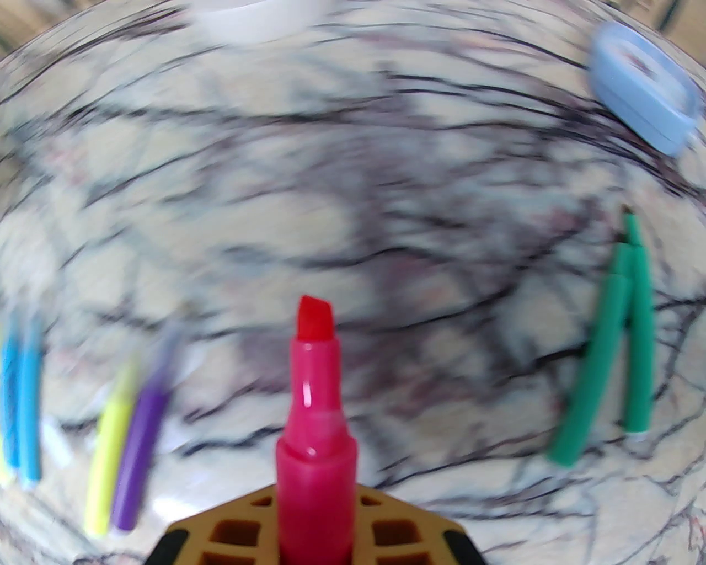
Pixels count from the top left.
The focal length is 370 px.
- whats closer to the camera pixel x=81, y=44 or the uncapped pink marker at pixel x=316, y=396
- the uncapped pink marker at pixel x=316, y=396
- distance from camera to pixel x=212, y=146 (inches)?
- roughly 7.5in
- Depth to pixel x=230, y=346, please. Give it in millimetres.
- roughly 165mm
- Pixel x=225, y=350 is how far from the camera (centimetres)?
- roughly 16.5cm
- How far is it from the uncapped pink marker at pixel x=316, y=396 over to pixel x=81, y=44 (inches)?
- roughly 16.6in
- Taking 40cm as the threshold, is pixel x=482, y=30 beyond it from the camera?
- nope
